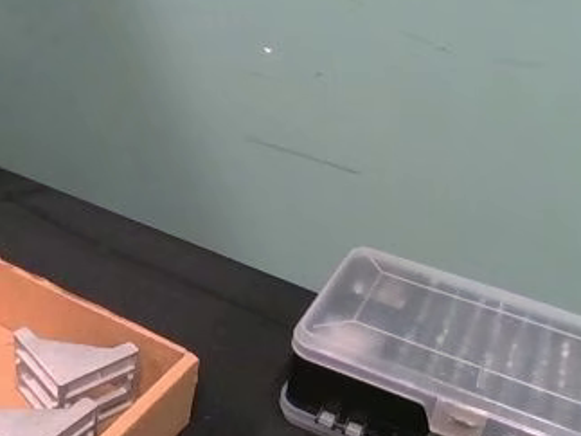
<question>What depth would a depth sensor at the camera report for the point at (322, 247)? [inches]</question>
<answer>28.6 in</answer>
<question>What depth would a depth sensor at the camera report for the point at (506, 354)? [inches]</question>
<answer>12.4 in</answer>
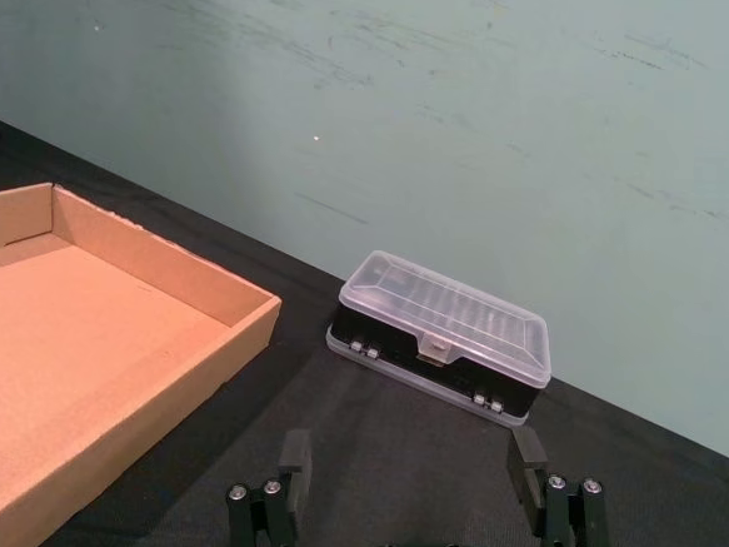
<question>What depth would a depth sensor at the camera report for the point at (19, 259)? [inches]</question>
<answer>13.3 in</answer>
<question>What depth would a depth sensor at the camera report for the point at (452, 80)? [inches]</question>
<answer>23.9 in</answer>
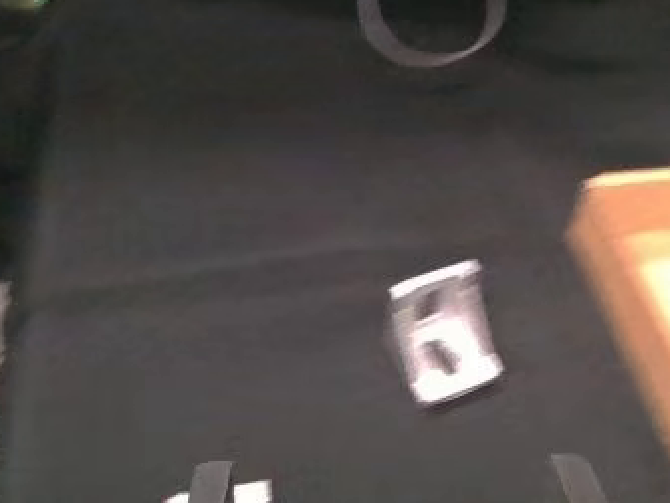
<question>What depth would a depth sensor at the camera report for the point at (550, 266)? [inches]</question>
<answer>15.6 in</answer>
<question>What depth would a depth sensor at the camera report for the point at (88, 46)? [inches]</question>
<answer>19.4 in</answer>
